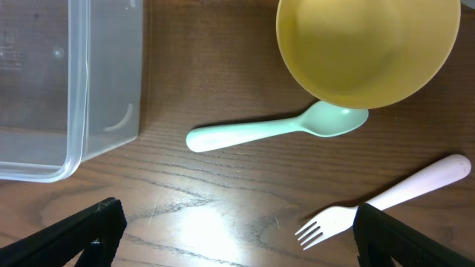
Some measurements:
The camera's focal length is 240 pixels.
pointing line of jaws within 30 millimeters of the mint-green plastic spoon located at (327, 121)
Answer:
no
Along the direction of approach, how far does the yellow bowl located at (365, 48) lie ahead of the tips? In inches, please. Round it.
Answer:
It's 6 inches.
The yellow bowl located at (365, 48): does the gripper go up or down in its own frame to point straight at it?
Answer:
To aim directly at the yellow bowl located at (365, 48), the end effector must shift, in its own frame, up.
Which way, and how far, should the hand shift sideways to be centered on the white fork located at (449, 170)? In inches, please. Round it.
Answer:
Just about 7 inches right.
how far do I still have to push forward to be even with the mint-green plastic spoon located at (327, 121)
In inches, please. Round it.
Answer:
The mint-green plastic spoon located at (327, 121) is 5 inches ahead.
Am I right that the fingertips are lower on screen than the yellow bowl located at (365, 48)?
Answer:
Yes.
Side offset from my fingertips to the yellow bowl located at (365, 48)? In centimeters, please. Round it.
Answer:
Close to 11 centimeters right.
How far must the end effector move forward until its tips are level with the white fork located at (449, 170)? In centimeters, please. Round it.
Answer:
The white fork located at (449, 170) is 10 centimeters ahead.
